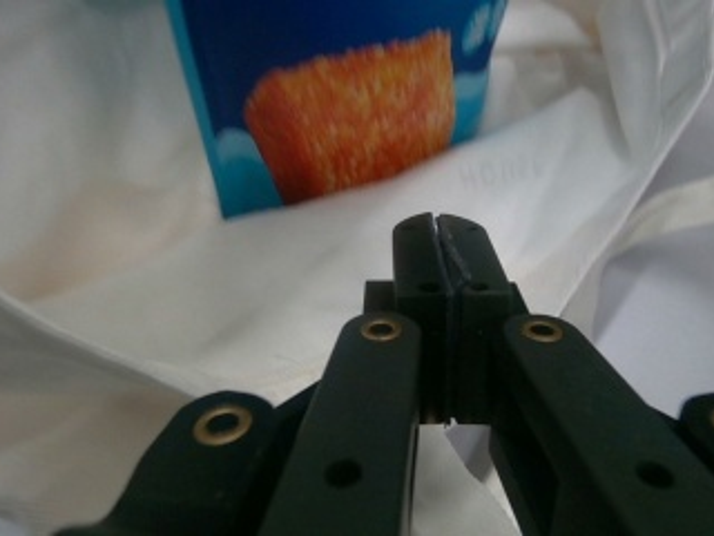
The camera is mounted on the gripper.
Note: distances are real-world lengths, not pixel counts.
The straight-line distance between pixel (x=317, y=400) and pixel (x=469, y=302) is 3.3 centimetres.
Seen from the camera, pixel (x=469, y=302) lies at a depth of 8.2 centimetres.
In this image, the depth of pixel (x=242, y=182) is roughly 15.7 centimetres.
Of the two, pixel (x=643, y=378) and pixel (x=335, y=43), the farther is pixel (x=643, y=378).
